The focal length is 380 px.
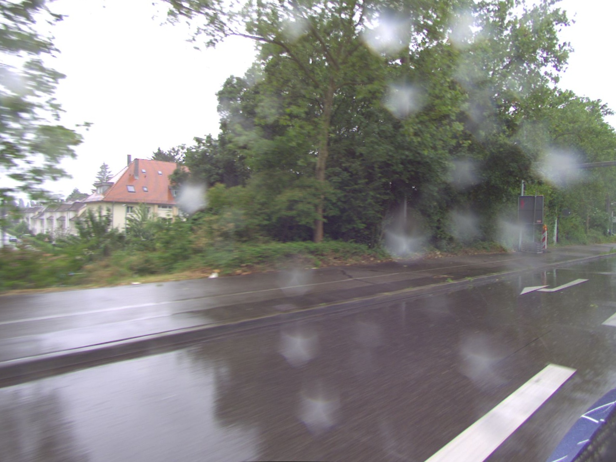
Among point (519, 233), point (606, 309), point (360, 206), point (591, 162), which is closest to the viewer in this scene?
point (606, 309)

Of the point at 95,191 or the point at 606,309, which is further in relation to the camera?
the point at 95,191

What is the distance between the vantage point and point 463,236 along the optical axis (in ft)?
66.6

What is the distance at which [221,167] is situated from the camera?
2161 centimetres

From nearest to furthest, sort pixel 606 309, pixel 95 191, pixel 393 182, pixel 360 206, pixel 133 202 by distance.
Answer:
pixel 606 309
pixel 360 206
pixel 393 182
pixel 133 202
pixel 95 191

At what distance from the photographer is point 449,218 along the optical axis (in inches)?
704

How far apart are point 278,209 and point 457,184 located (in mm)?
10252

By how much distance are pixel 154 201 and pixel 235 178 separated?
34071mm

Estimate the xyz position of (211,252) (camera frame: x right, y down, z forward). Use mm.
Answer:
(-2684, 577, 10522)

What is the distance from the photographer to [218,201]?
11.3 m

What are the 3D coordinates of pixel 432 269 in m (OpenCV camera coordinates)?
(3.96, 1.19, 12.43)

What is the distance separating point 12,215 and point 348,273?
25.5 ft

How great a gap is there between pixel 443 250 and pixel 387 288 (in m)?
10.2

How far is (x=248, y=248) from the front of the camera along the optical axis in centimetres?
1060

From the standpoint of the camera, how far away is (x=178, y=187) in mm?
23048

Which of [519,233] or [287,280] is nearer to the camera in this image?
[287,280]

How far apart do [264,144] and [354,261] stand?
191 inches

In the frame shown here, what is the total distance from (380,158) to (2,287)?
1070 cm

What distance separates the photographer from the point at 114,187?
49.4m

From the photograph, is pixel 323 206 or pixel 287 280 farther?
pixel 323 206

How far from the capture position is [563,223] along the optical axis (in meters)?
32.2

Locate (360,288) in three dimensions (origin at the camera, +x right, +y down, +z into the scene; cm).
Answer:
(115, 124, 858)

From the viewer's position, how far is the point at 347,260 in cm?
1311
